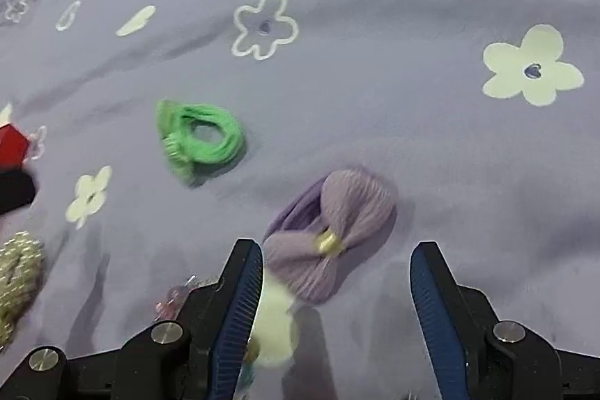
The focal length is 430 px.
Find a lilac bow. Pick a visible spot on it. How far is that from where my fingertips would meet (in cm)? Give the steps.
Where the fingertips would meet: pixel (335, 259), depth: about 12.9 cm
Lilac bow: pixel (351, 204), depth: about 14.3 cm
Forward = object depth - fingertip depth = 14.3 - 12.9 = 1.4 cm
Right of the fingertips: about 0.5 cm
Down from the fingertips: about -1.5 cm
Distance = sqrt(forward^2 + right^2 + down^2) = sqrt(1.4^2 + 0.5^2 + (-1.5)^2) = 2.1 cm
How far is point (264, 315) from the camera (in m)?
0.150
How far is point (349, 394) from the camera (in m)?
0.122
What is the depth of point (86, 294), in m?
0.187
